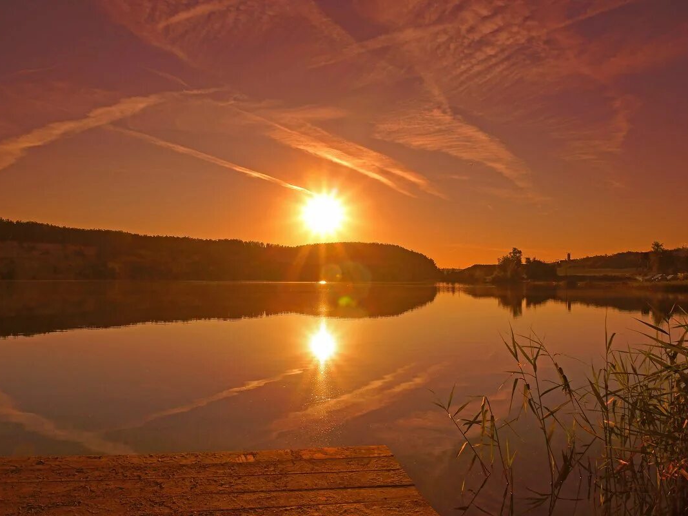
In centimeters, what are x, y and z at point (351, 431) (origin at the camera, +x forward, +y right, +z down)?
(944, 13, 330)

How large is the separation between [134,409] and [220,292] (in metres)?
61.0

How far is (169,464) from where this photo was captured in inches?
235

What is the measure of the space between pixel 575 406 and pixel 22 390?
13.4m

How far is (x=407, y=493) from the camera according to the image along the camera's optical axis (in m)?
5.43

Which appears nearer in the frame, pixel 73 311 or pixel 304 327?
pixel 304 327

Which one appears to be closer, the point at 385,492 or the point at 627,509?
the point at 385,492

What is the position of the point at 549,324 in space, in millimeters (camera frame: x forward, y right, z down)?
(28397, 11582, 3780)

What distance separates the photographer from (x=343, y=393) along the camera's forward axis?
41.2 ft

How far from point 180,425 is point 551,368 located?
11589mm

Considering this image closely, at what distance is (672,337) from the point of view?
820 inches

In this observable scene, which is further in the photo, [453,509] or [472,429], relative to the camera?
[472,429]

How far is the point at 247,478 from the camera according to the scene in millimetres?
5643

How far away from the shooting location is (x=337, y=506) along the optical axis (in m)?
5.10

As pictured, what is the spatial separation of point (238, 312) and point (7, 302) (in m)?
22.6

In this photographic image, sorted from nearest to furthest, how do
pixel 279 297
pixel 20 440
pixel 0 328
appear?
pixel 20 440 → pixel 0 328 → pixel 279 297

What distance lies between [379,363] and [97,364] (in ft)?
30.0

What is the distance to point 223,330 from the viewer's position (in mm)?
24891

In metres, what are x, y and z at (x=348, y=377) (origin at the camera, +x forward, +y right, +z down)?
(14.51, 0.13, 3.47)

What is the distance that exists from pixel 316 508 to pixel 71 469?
300cm

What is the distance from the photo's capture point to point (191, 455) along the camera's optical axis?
6.29 m

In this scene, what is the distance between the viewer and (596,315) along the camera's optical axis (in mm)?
33807

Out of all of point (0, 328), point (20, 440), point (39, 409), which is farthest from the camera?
point (0, 328)
